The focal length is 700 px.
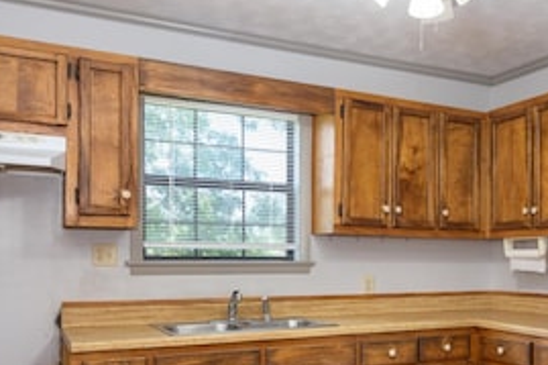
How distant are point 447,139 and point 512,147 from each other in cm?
42

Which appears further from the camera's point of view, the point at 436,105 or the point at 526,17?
the point at 436,105

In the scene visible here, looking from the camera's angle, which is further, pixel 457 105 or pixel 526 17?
pixel 457 105

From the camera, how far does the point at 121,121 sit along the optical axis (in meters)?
3.60

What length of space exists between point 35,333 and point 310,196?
163 cm

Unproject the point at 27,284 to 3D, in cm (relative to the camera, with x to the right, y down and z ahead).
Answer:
(-117, 51, 367)

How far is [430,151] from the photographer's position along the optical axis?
168 inches

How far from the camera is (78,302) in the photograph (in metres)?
3.71

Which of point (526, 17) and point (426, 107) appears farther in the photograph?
point (426, 107)

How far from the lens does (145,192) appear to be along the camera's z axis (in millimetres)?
3918

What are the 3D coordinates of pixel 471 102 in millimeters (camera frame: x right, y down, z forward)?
(1384, -559, 4741)

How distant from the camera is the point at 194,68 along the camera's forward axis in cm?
386

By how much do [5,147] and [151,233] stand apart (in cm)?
96

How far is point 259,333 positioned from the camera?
3.40 metres

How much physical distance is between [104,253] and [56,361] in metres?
0.58

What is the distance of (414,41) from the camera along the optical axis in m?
4.04

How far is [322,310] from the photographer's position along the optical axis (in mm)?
4167

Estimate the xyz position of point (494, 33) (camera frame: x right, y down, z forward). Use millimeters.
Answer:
(1232, -835, 3790)

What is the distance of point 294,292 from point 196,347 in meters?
0.99

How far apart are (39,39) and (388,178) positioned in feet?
6.44

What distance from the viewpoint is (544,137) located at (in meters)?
3.90
